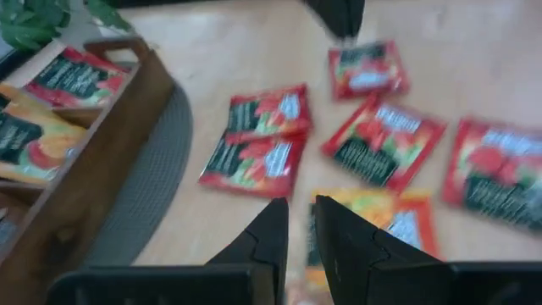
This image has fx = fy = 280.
The up/down move of the end effector in its own frame that lines it up with the red tea packet @ <367, 71> is 0.042 m up.
Measured from the fingertips, the red strawberry packet @ <383, 143> is 0.120 m away.
Compared with the jaws, the red tea packet @ <367, 71> is off to the right.
Counting only the direction the gripper points, the red tea packet @ <367, 71> is ahead of the jaw tips by 0.166 m.
